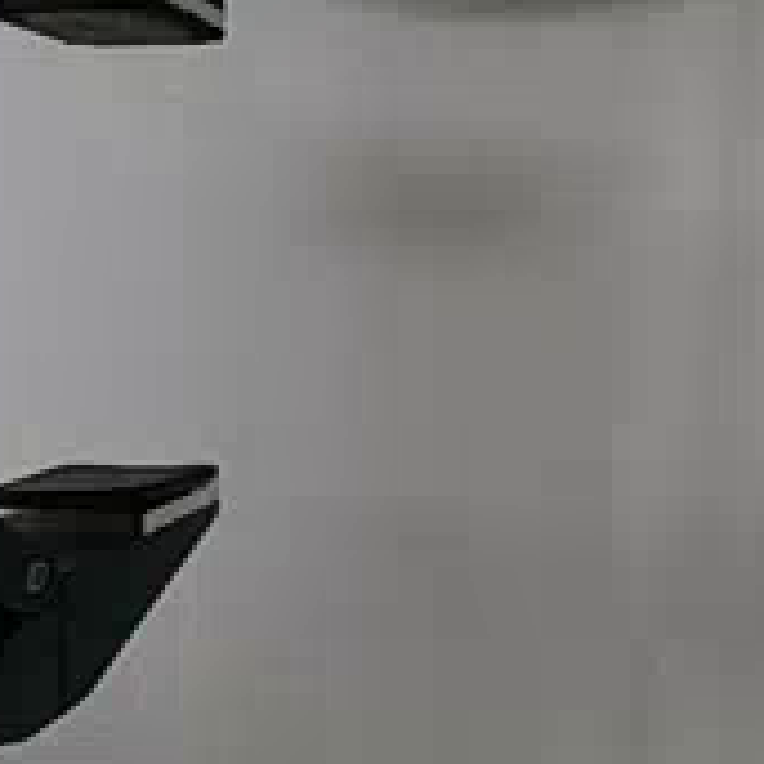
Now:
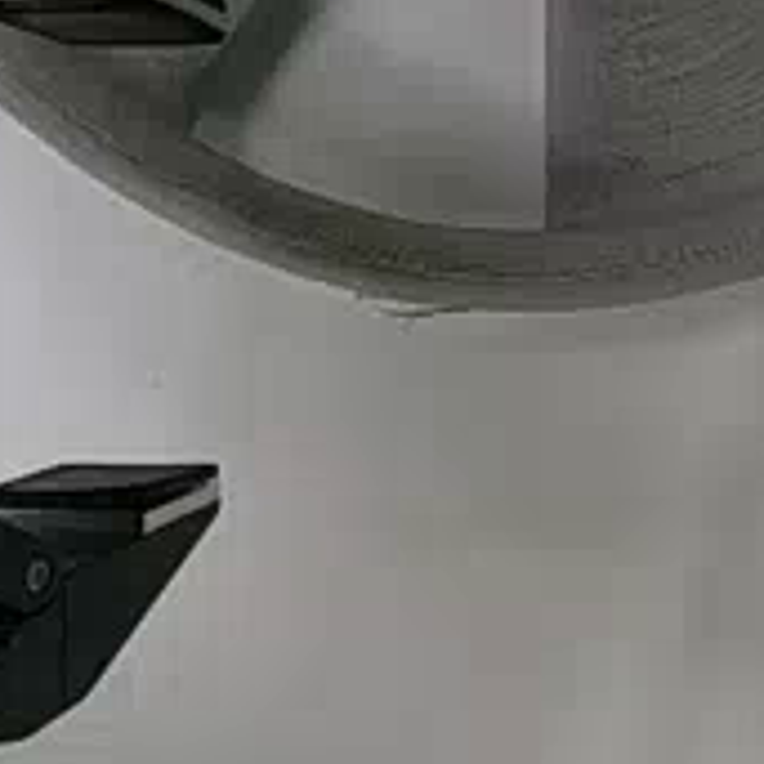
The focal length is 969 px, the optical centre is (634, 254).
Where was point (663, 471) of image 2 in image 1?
[663, 114]
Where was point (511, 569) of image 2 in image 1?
[540, 231]
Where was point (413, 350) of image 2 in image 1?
[407, 42]
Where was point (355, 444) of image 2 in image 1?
[368, 139]
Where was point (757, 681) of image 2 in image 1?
out of view
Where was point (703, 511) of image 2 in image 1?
[707, 145]
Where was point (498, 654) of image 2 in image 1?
[543, 314]
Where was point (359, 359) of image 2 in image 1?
[358, 58]
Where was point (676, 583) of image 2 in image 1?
[696, 216]
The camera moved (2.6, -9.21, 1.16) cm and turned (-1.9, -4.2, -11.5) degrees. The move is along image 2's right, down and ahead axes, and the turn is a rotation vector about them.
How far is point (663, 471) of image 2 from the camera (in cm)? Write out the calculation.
Match in image 1: (663, 114)
Lens distortion: small
Corrected for the turn = (663, 114) rotated by (1.9, 4.2, 11.5) degrees = (765, 96)
Shift in y = 96 − 471 = -375 px
Pixels from centre = 96 − 254 = -158 px
Depth = (focal length × move down − pixels from centre × move ahead) ÷ shift = (969 × (-9.21) − (-158) × 1.16) ÷ (-375) = (-8924.49 − (-183.28)) ÷ (-375) = -8741.21 ÷ (-375) = 23.3 cm
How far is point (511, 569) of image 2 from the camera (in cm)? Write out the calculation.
Match in image 1: (540, 231)
Lens distortion: small
Corrected for the turn = (540, 231) rotated by (1.9, 4.2, 11.5) degrees = (620, 188)
Shift in y = 188 − 569 = -381 px
Pixels from centre = 188 − 254 = -66 px
Depth = (focal length × move down − pixels from centre × move ahead) ÷ shift = (969 × (-9.21) − (-66) × 1.16) ÷ (-381) = (-8924.49 − (-76.56)) ÷ (-381) = -8847.93 ÷ (-381) = 23.2 cm
